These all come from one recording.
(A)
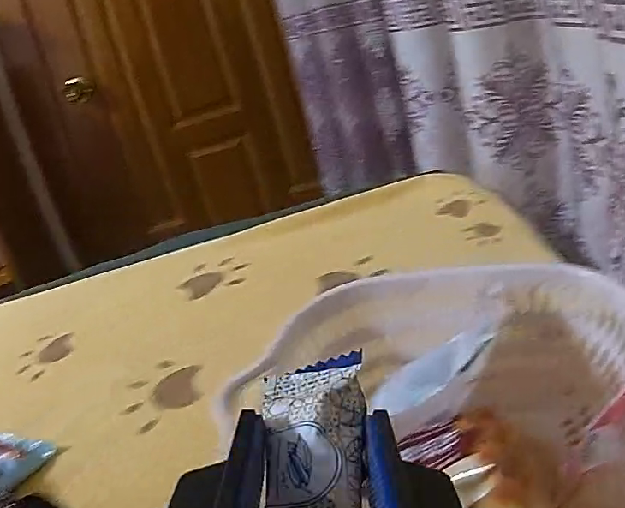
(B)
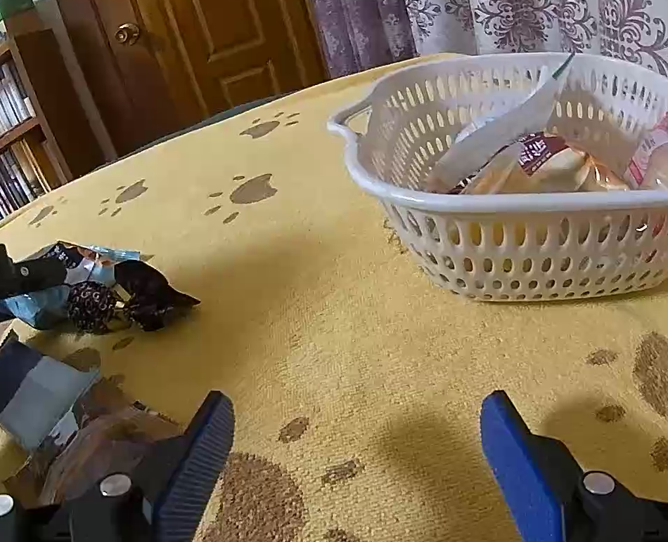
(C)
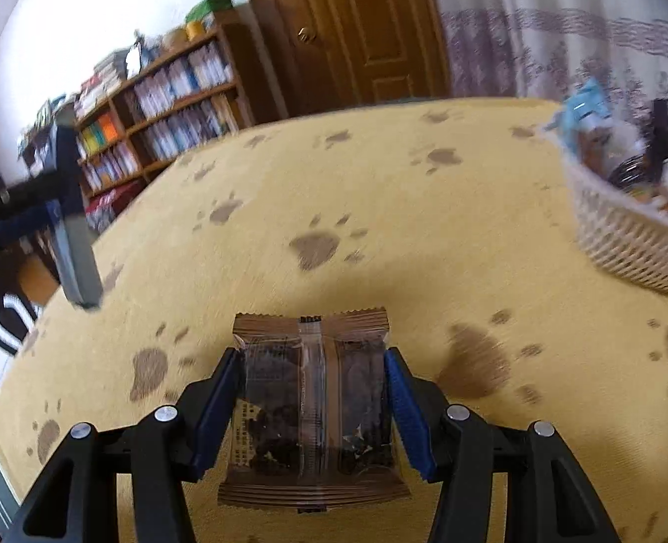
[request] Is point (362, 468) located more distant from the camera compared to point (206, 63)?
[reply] Nope.
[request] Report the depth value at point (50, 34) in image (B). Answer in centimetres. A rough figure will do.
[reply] 102
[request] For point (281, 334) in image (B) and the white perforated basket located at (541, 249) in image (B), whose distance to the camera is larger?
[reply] point (281, 334) in image (B)
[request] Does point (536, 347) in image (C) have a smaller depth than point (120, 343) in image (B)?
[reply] Yep.
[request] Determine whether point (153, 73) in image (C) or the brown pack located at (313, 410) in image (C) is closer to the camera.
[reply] brown pack located at (313, 410) in image (C)
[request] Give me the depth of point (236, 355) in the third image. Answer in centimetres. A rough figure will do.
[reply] 10
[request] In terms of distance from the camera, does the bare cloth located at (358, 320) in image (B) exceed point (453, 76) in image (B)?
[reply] Nope.
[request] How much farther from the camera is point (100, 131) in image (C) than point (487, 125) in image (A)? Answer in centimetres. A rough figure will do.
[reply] 86
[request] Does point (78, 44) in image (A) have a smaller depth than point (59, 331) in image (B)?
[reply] Nope.
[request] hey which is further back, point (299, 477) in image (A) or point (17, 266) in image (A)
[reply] point (17, 266) in image (A)
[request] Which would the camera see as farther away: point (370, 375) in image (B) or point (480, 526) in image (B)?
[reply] point (370, 375) in image (B)
